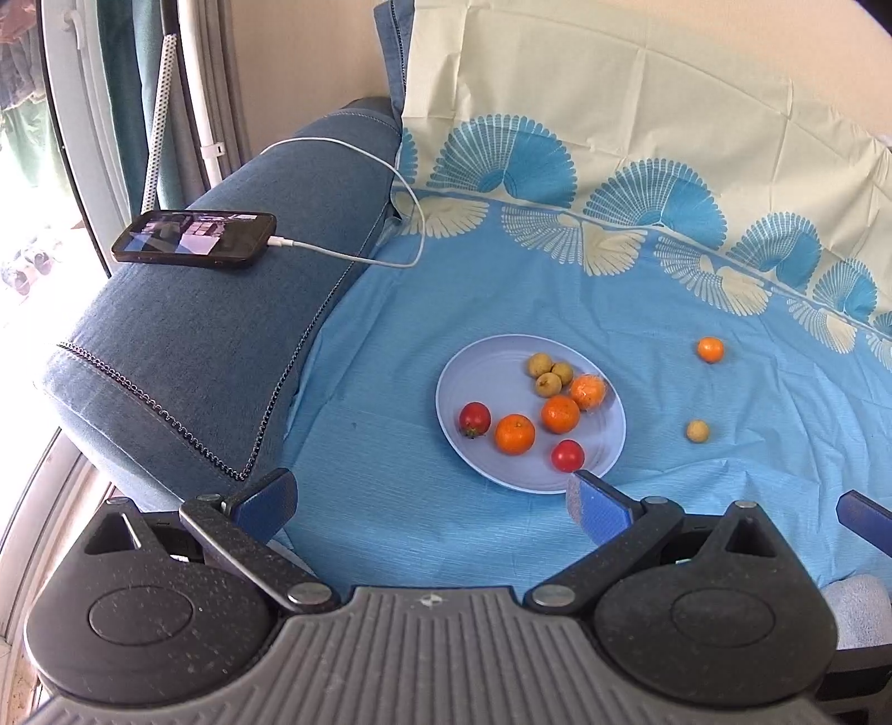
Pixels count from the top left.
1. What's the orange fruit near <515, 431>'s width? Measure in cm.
Approximately 3.7 cm.
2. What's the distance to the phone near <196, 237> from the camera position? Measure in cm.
Approximately 30.7 cm.
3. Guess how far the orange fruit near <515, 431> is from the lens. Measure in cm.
Approximately 36.3 cm.
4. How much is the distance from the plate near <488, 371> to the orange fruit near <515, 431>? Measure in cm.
Approximately 9.1 cm.
